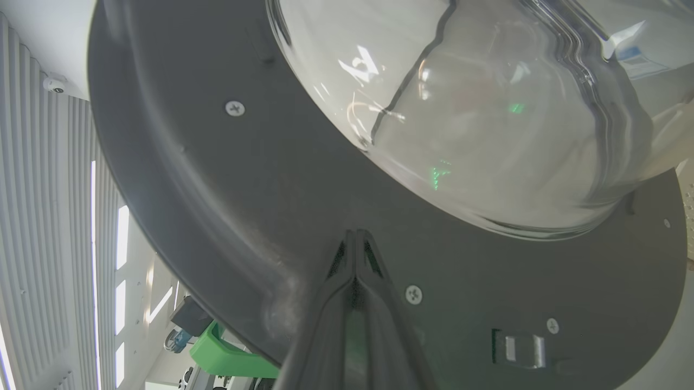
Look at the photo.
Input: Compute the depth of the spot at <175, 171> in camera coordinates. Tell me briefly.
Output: The z-distance from the camera to the spot at <175, 171> is 3.8 in.
